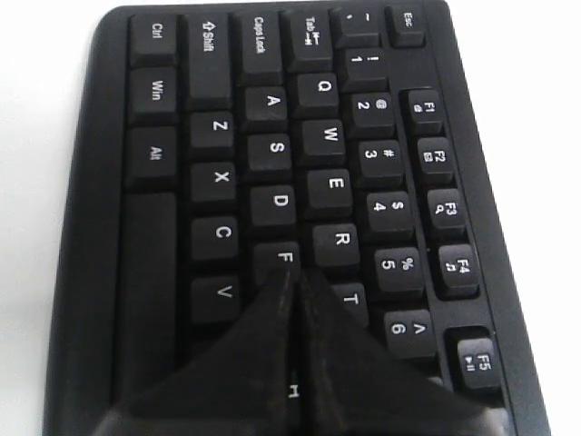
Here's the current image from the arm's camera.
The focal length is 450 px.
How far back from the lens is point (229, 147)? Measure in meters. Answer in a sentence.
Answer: The camera is separated from point (229, 147) by 0.151m.
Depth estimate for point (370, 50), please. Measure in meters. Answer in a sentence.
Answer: The z-distance from the camera to point (370, 50) is 0.167m.
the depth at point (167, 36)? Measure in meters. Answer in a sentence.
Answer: Seen from the camera, point (167, 36) lies at a depth of 0.164m.
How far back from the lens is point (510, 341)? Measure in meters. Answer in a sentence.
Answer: The depth at point (510, 341) is 0.138m.
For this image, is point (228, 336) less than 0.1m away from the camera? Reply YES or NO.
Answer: YES.
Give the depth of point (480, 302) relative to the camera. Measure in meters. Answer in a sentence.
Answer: The depth at point (480, 302) is 0.142m.
